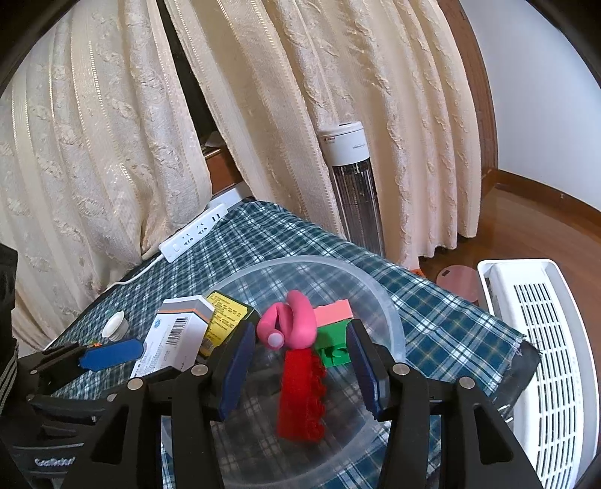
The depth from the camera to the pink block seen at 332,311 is 17.4 cm.
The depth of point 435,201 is 94.2 cm.
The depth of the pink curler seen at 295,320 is 16.7 cm.
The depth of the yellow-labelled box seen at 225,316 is 20.5 cm.
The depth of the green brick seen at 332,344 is 15.3 cm.
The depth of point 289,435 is 10.9 cm.
